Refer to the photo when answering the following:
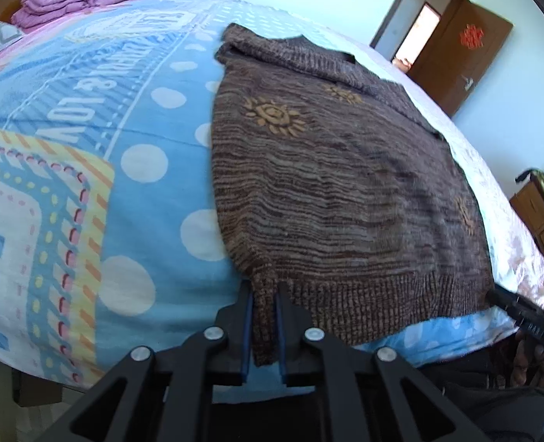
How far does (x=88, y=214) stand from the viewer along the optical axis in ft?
0.314

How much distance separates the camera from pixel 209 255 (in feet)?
0.369

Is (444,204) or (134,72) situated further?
(444,204)

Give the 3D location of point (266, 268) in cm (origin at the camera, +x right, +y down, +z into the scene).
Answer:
(-0.2, 2.3, 11.4)

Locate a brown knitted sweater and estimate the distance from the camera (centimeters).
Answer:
(338, 181), 16.6 centimeters

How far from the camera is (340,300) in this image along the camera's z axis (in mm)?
129

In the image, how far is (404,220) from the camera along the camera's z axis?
0.566ft

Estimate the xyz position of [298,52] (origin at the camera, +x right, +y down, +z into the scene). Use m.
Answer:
(0.050, -0.296, 0.336)

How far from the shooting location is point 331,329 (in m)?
0.122

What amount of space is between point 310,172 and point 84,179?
0.145 metres

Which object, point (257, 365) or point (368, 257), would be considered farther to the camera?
point (368, 257)

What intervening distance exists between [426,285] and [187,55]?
336 mm

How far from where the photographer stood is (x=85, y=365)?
68 millimetres

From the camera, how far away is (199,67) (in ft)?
0.661

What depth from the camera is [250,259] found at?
0.372ft

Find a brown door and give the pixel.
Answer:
(466,50)

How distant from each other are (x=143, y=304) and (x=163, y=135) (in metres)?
0.106

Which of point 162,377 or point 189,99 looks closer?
point 162,377

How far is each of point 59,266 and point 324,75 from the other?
35.3cm
